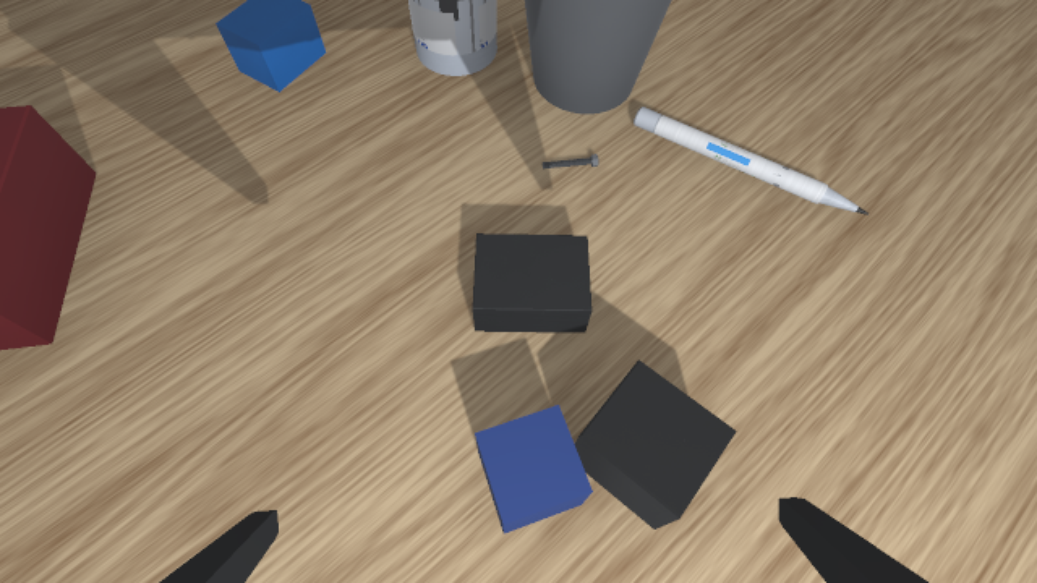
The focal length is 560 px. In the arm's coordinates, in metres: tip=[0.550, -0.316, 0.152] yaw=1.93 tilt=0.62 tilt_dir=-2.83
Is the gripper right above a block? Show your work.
Block: at (532, 468)
Going straight down, the gripper lands at: (516, 552)
Error right in the picture ≈ 0.005 m
Error up in the picture ≈ 0.026 m
Picture right, in the arm's axes = (cos(yaw), sin(yaw)) = (cos(1.93), sin(1.93)) = (-0.352, 0.936)
Picture up, in the arm's axes = (-sin(yaw), cos(yaw)) = (-0.936, -0.352)
Move = error right · picture right + error up · picture up = 0.005 · (-0.352, 0.936) + 0.026 · (-0.936, -0.352) = (-0.026, -0.004) m
New position = tip + move = (0.550, -0.316) + (-0.026, -0.004) = (0.524, -0.320) m
Length of the move = √((-0.026)² + (-0.004)²) = 0.026 m
Lined up (within 0.02 m)? 0.026 ≥ 0.02, so no
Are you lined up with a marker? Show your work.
Marker: at (742, 161)
Going straight down, the gripper lands at: (516, 552)
Error right in the picture ≈ 0.125 m
Error up in the picture ≈ 0.191 m
Picture right, in the arm's axes = (cos(yaw), sin(yaw)) = (cos(1.93), sin(1.93)) = (-0.352, 0.936)
Picture up, in the arm's axes = (-sin(yaw), cos(yaw)) = (-0.936, -0.352)
Move = error right · picture right + error up · picture up = 0.125 · (-0.352, 0.936) + 0.191 · (-0.936, -0.352) = (-0.223, 0.050) m
New position = tip + move = (0.550, -0.316) + (-0.223, 0.050) = (0.327, -0.266) m
Length of the move = √((-0.223)² + 0.050²) = 0.229 m
Lined up (within 0.02 m)? 0.229 ≥ 0.02, so no
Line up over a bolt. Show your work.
Bolt: at (572, 162)
Going straight down, the gripper lands at: (516, 552)
Error right in the picture ≈ 0.034 m
Error up in the picture ≈ 0.195 m
Picture right, in the arm's axes = (cos(yaw), sin(yaw)) = (cos(1.93), sin(1.93)) = (-0.352, 0.936)
Picture up, in the arm's axes = (-sin(yaw), cos(yaw)) = (-0.936, -0.352)
Move = error right · picture right + error up · picture up = 0.034 · (-0.352, 0.936) + 0.195 · (-0.936, -0.352) = (-0.194, -0.037) m
New position = tip + move = (0.550, -0.316) + (-0.194, -0.037) = (0.356, -0.353) m
Length of the move = √((-0.194)² + (-0.037)²) = 0.197 m
Lined up before the move (within 0.02 m)? 0.197 ≥ 0.02, so no
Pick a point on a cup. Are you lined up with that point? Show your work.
Cup: at (590, 49)
Going straight down, the gripper lands at: (516, 552)
Error right in the picture ≈ 0.040 m
Error up in the picture ≈ 0.229 m
Picture right, in the arm's axes = (cos(yaw), sin(yaw)) = (cos(1.93), sin(1.93)) = (-0.352, 0.936)
Picture up, in the arm's axes = (-sin(yaw), cos(yaw)) = (-0.936, -0.352)
Move = error right · picture right + error up · picture up = 0.040 · (-0.352, 0.936) + 0.229 · (-0.936, -0.352) = (-0.228, -0.043) m
New position = tip + move = (0.550, -0.316) + (-0.228, -0.043) = (0.322, -0.359) m
Length of the move = √((-0.228)² + (-0.043)²) = 0.232 m
Lined up (within 0.02 m)? 0.232 ≥ 0.02, so no
